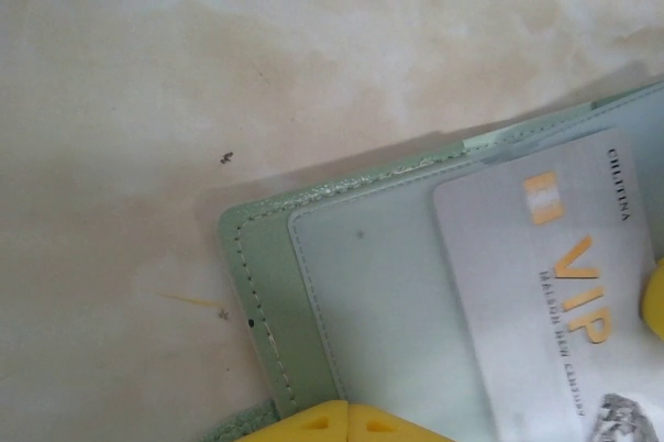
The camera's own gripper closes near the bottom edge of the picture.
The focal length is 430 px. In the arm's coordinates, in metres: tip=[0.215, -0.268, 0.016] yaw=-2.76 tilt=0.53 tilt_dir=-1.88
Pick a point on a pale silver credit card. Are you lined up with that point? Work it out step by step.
Pale silver credit card: pixel (545, 235)
Going straight down, the gripper lands at: (340, 417)
Gap right in the picture ≈ 0.048 m
Gap up in the picture ≈ 0.041 m
Picture right, in the arm's axes = (cos(yaw), sin(yaw)) = (cos(-2.76), sin(-2.76)) = (-0.928, -0.372)
Picture up, in the arm's axes = (-sin(yaw), cos(yaw)) = (0.372, -0.928)
Move = gap right · picture right + gap up · picture up = 0.048 · (-0.928, -0.372) + 0.041 · (0.372, -0.928) = (-0.029, -0.056) m
Target = tip + move = (0.215, -0.268) + (-0.029, -0.056) = (0.186, -0.324) m
Distance to move = √((-0.029)² + (-0.056)²) = 0.063 m
Lined up (within 0.02 m)? 0.063 ≥ 0.02, so no
